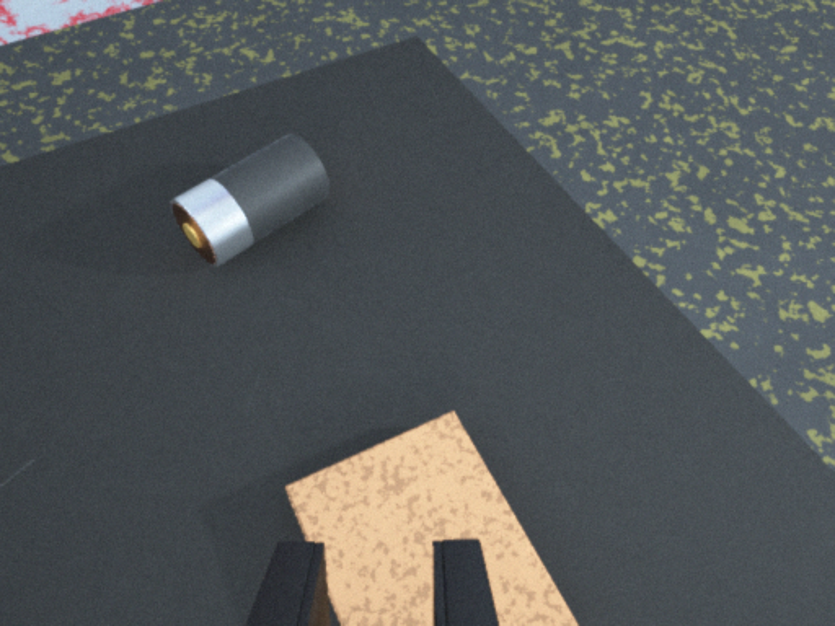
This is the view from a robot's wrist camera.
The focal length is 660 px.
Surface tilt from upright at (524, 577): 90 degrees
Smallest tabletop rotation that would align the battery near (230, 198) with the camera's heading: 41 degrees
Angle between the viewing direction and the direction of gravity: 34 degrees
